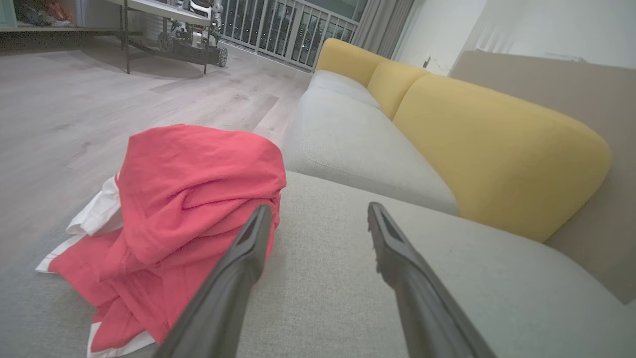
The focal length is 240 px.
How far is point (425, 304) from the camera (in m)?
0.060
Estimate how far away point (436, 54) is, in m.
2.032
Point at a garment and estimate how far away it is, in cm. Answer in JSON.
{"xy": [194, 179], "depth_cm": 19.7}
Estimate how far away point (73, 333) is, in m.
0.179
